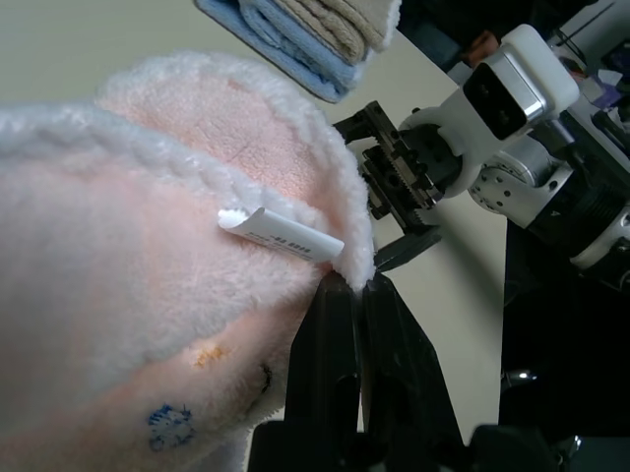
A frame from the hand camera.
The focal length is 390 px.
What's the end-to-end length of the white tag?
about 5.1cm

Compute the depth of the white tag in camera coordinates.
about 15.5cm

